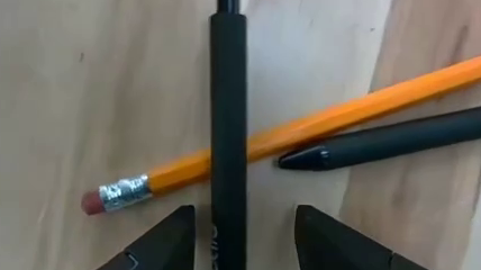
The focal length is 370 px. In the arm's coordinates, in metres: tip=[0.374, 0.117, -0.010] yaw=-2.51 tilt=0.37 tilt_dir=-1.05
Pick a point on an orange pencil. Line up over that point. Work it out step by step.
Orange pencil: pixel (329, 125)
Going straight down, the gripper lands at: (253, 225)
Gap right in the image ≈ 0.023 m
Gap up in the image ≈ 0.029 m
Image right, in the arm's axes = (cos(yaw), sin(yaw)) = (cos(-2.51), sin(-2.51)) = (-0.807, -0.590)
Image up, in the arm's axes = (-sin(yaw), cos(yaw)) = (0.590, -0.807)
Move = gap right × image right + gap up × image up = 0.023 × (-0.807, -0.590) + 0.029 × (0.590, -0.807) = (-0.001, -0.037) m
New position = tip + move = (0.374, 0.117) + (-0.001, -0.037) = (0.373, 0.080) m
Length of the move = √((-0.001)² + (-0.037)²) = 0.037 m
Lined up already (within 0.02 m)? 0.037 ≥ 0.02, so no
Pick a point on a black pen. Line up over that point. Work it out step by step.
Black pen: pixel (228, 159)
Going straight down, the gripper lands at: (253, 225)
Gap right in the image ≈ -0.008 m
Gap up in the image ≈ 0.020 m
Image right, in the arm's axes = (cos(yaw), sin(yaw)) = (cos(-2.51), sin(-2.51)) = (-0.807, -0.590)
Image up, in the arm's axes = (-sin(yaw), cos(yaw)) = (0.590, -0.807)
Move = gap right × image right + gap up × image up = -0.008 × (-0.807, -0.590) + 0.020 × (0.590, -0.807) = (0.018, -0.011) m
New position = tip + move = (0.374, 0.117) + (0.018, -0.011) = (0.392, 0.106) m
Length of the move = √(0.018² + (-0.011)²) = 0.021 m
Lined up already (within 0.02 m)? 0.021 ≥ 0.02, so no
